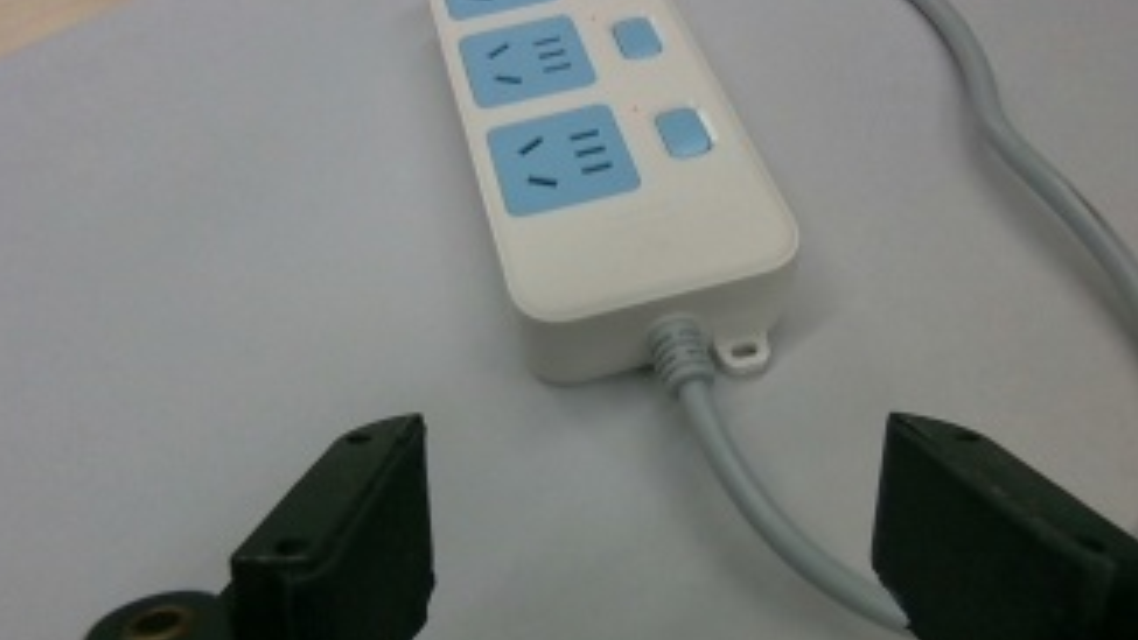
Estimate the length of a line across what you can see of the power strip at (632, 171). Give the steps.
Real span ≈ 6.9 cm
Opposite edges: (489, 210), (746, 141)
Apparent span = √((746 - 489)² + (210 - 141)²) = 266 px
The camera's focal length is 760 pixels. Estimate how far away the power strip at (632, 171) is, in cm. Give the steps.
Depth = focal length · real span / apparent span = 760 · 6.9 / 266 = 19.7 cm
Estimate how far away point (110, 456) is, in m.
0.19
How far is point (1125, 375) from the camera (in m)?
0.19
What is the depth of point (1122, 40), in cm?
26.1
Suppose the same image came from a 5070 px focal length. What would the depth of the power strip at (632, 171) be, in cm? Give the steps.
Depth = focal length · real span / apparent span = 5070 · 6.9 / 266 = 131.5 cm
